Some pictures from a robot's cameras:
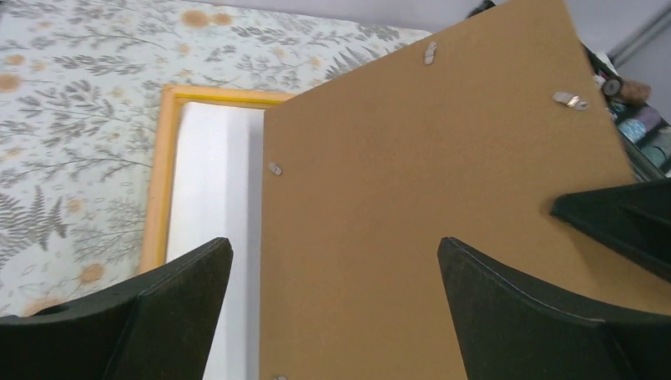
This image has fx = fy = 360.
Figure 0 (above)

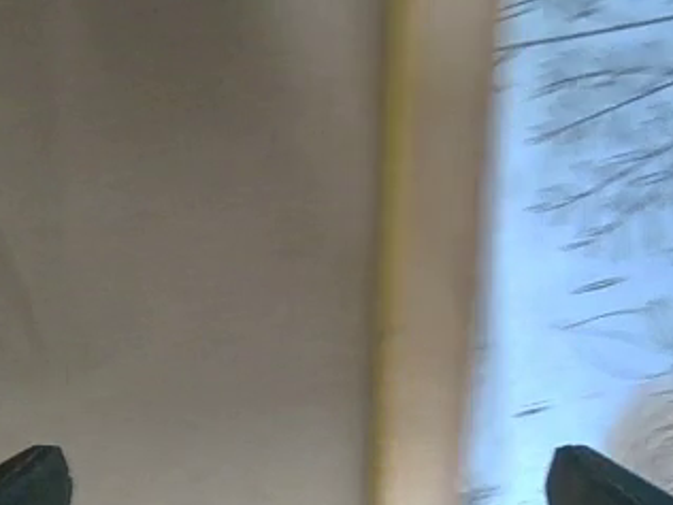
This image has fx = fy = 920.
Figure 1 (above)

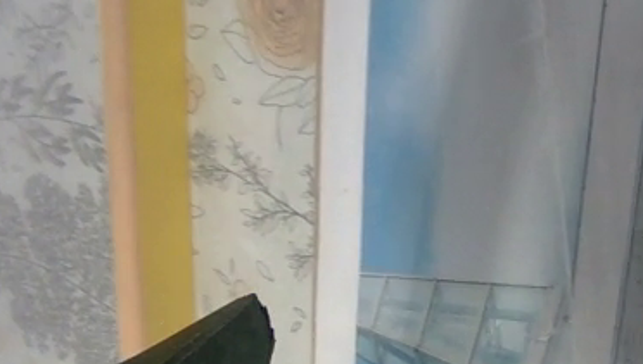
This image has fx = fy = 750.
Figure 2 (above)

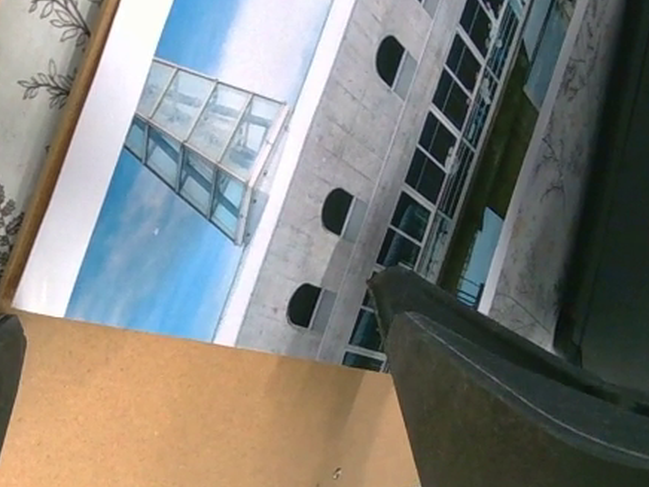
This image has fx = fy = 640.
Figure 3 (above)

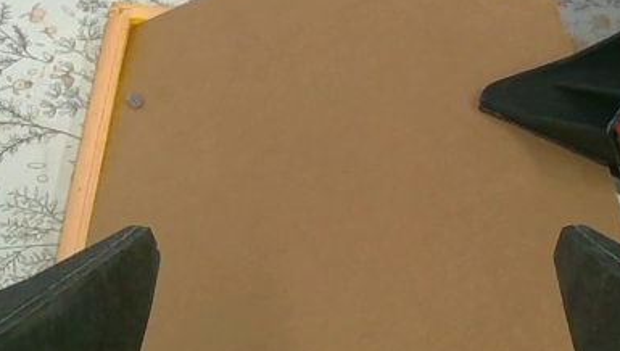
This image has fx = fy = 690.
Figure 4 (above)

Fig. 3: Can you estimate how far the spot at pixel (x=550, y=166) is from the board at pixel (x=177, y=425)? Roughly 32 centimeters.
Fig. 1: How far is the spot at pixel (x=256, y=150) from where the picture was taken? Roughly 16 centimeters.
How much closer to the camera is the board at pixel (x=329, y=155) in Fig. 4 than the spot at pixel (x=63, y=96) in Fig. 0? 8 centimeters.
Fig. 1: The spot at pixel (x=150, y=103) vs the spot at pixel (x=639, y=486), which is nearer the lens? The spot at pixel (x=639, y=486).
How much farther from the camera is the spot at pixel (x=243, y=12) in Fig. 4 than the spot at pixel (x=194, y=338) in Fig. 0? 37 centimeters.
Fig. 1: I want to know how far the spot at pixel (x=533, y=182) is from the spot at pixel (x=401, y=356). Roughly 4 centimeters.
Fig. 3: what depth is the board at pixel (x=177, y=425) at Roughly 20 centimeters.
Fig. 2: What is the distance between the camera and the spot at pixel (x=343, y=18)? Roughly 19 centimeters.
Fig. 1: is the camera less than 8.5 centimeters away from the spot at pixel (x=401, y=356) No.
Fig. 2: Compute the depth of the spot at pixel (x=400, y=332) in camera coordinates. Roughly 19 centimeters.
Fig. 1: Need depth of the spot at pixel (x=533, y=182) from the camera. Roughly 17 centimeters.
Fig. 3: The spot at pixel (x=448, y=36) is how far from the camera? Roughly 28 centimeters.
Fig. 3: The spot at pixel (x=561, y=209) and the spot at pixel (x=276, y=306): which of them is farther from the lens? The spot at pixel (x=561, y=209).
